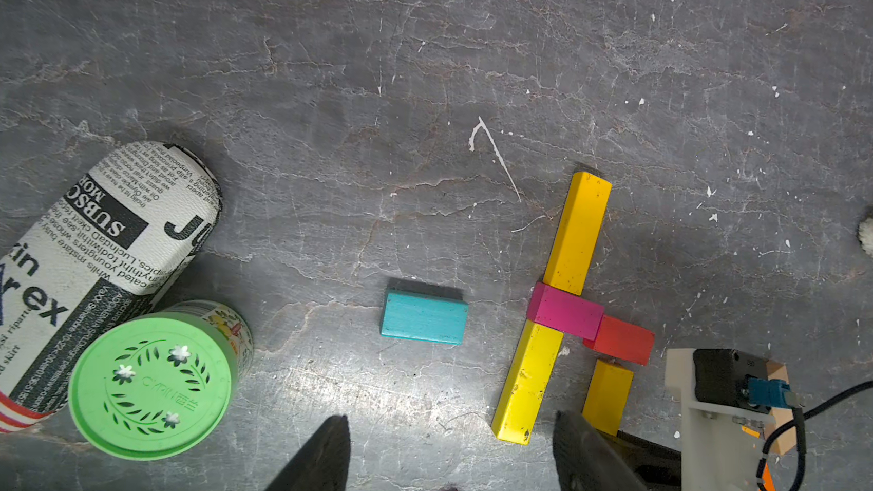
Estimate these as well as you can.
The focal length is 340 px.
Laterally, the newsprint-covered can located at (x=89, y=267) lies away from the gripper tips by 18.2 centimetres left.
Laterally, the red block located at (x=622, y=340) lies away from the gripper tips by 14.6 centimetres right.
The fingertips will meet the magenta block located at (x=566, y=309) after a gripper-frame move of 9.2 centimetres right, 8.2 centimetres down and 16.3 centimetres forward.
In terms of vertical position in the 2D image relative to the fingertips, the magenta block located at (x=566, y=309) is further up.
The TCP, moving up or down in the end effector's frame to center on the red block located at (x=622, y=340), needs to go 11.5 centimetres down.
